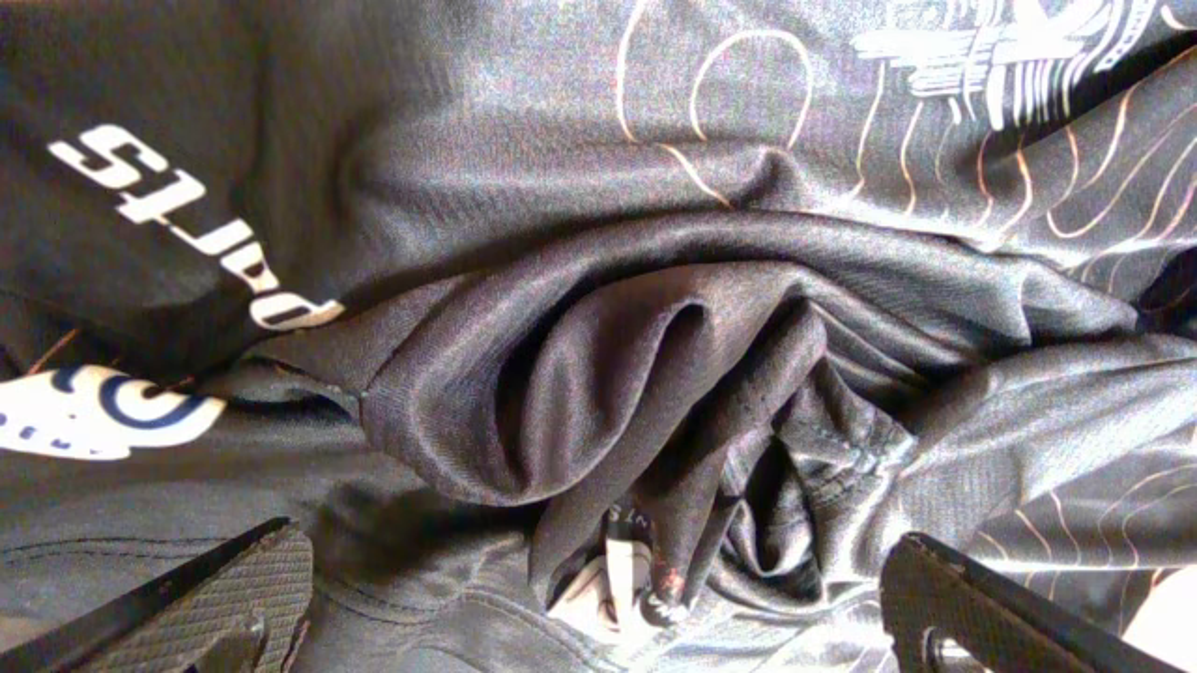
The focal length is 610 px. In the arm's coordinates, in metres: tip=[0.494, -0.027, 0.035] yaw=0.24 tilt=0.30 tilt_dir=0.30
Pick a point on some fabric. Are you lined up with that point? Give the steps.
Fabric: pixel (721, 262)
Going straight down, the gripper lands at: (569, 488)
Offset right in the image ≈ 0.028 m
Offset up in the image ≈ 0.038 m
Image right, in the arm's axes = (cos(yaw), sin(yaw)) = (cos(0.24), sin(0.24)) = (0.971, 0.238)
Image up, in the arm's axes = (-sin(yaw), cos(yaw)) = (-0.238, 0.971)
Move = offset right · image right + offset up · image up = 0.028 · (0.971, 0.238) + 0.038 · (-0.238, 0.971) = (0.018, 0.044) m
New position = tip + move = (0.494, -0.027) + (0.018, 0.044) = (0.512, 0.017) m
Length of the move = √(0.018² + 0.044²) = 0.048 m
Lined up (within 0.02 m)? 0.048 ≥ 0.02, so no
